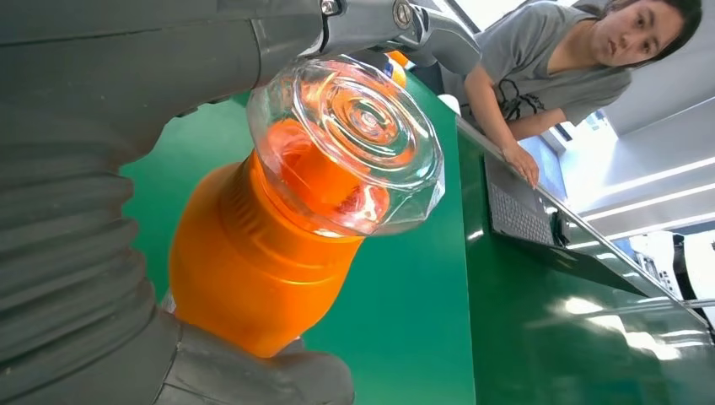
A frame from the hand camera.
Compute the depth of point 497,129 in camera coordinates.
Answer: Depth: 104.0 cm.
